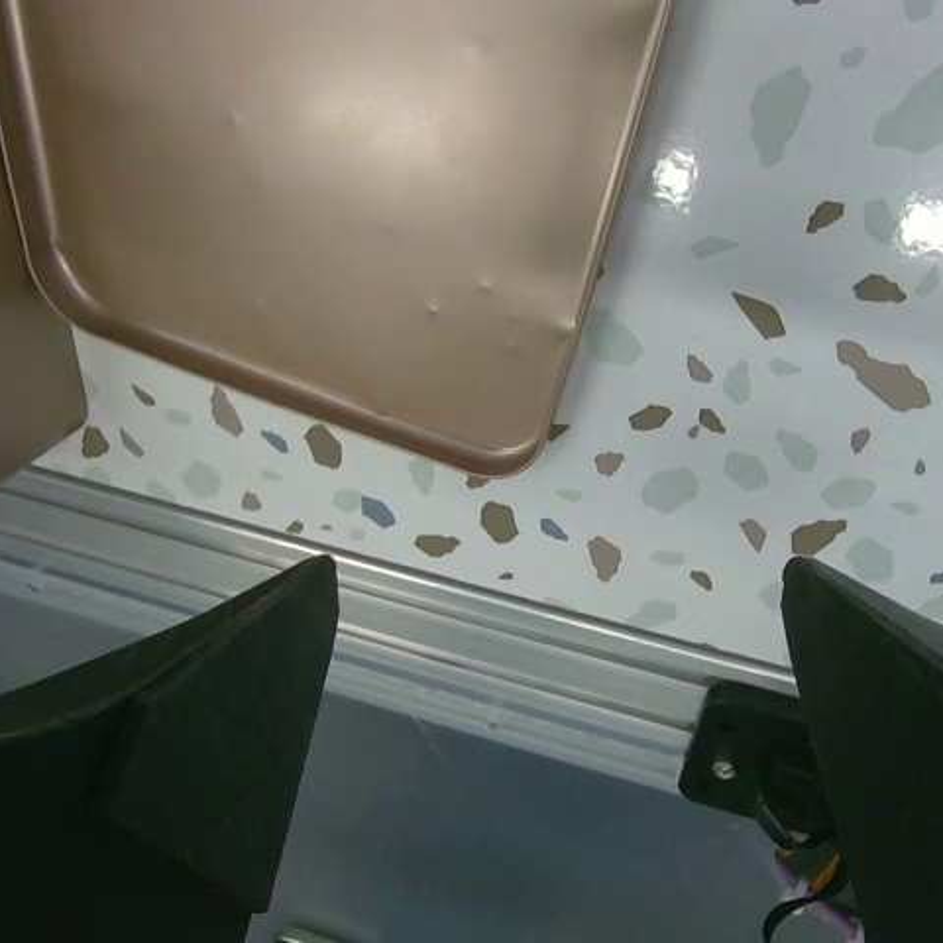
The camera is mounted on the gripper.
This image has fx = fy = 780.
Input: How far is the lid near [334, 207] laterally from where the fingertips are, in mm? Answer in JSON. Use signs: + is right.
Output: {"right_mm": -68}
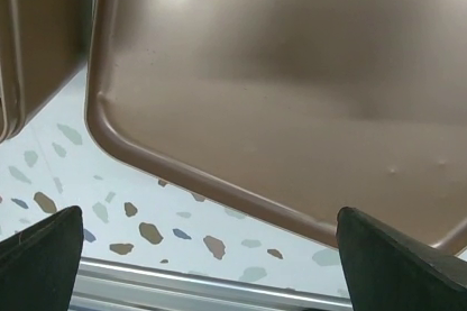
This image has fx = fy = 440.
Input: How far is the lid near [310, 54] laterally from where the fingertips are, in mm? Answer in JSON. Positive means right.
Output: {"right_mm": 39}
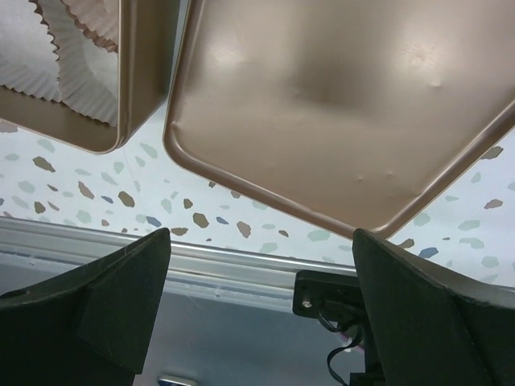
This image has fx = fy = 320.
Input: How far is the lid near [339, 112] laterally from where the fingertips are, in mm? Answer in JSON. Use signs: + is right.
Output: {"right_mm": 48}
